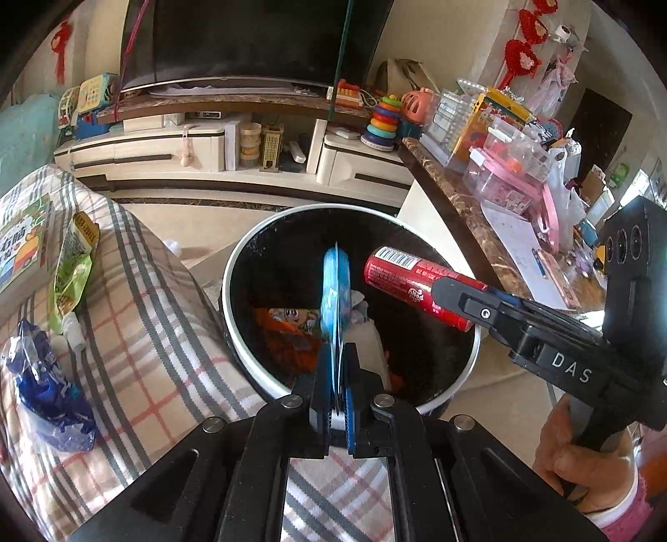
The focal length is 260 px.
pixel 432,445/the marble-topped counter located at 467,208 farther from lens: The marble-topped counter located at 467,208.
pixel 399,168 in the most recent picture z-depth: 103.1 cm.
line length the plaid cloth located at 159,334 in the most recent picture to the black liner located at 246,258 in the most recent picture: 9.1 cm.
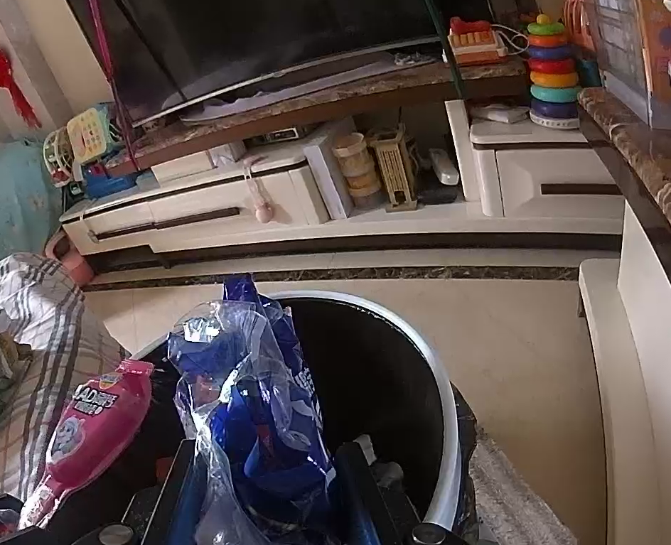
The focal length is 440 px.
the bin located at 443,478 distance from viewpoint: 13.3 cm.
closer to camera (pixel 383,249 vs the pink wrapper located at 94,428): The pink wrapper located at 94,428.
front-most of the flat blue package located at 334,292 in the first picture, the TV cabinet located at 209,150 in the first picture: The flat blue package.
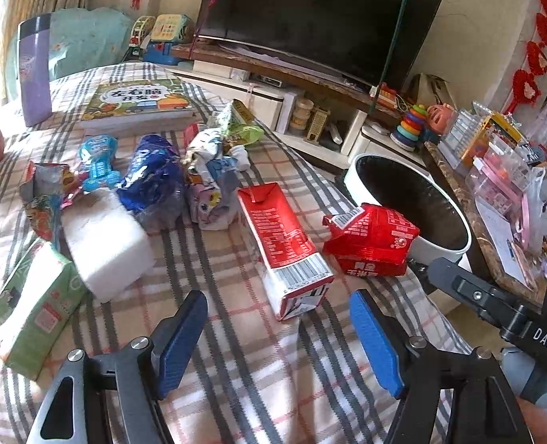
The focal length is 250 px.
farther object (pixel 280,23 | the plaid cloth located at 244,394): Pixel 280,23.
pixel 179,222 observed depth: 20.5 cm.
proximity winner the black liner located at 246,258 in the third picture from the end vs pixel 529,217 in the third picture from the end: The black liner located at 246,258 in the third picture from the end.
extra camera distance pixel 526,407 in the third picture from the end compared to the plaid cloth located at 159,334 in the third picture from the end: 59.9 cm.
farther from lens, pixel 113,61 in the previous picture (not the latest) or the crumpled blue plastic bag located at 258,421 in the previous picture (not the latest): Pixel 113,61 in the previous picture (not the latest).
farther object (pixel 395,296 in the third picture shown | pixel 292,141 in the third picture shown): Pixel 292,141 in the third picture shown.
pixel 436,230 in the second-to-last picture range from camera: 104.5 cm.
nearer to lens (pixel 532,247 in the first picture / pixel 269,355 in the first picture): Pixel 269,355 in the first picture.
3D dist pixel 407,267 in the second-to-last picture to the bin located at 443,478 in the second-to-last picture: 96.2 cm.
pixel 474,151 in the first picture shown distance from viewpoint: 51.6 cm.
